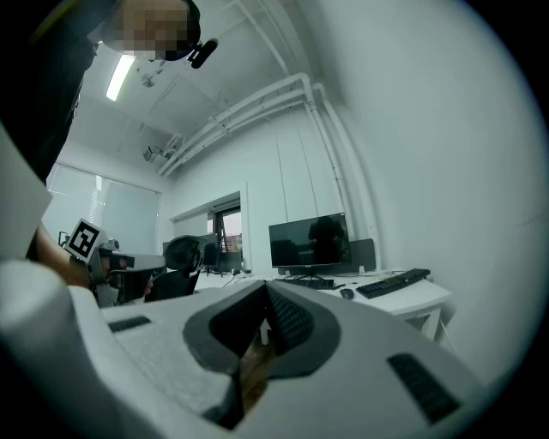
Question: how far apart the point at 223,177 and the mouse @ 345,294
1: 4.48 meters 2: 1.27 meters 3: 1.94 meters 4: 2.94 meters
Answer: 3

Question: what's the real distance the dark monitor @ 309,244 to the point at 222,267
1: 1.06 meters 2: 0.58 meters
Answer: 1

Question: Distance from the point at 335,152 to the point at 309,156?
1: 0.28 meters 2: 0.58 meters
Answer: 1

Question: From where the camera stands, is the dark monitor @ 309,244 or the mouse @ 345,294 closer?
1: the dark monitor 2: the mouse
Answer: 2

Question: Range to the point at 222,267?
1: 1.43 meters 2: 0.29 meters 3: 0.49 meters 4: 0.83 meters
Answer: 1

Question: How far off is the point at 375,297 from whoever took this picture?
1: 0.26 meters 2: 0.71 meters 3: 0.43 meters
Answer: 3

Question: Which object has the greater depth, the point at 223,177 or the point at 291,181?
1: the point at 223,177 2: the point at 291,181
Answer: 1

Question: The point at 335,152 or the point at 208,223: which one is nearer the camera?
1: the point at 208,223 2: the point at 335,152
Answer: 2

